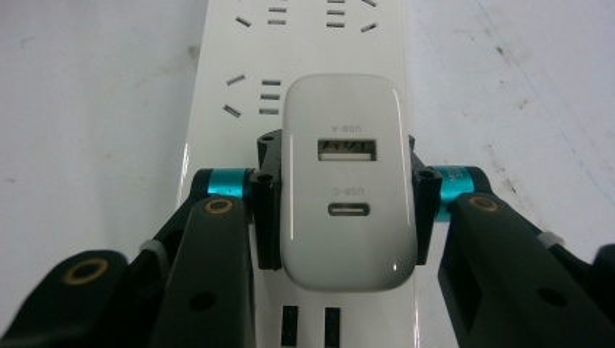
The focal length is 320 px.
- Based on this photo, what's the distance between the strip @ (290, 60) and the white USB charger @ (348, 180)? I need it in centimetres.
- Approx. 7.2 centimetres
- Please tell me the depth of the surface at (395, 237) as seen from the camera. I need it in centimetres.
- Approx. 7.6 centimetres
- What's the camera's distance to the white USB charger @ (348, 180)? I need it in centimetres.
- Approx. 7.9 centimetres
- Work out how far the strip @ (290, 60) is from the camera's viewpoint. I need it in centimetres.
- Approx. 13.0 centimetres
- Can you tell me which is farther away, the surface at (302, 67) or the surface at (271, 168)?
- The surface at (302, 67)
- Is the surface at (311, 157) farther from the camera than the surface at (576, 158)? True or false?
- False
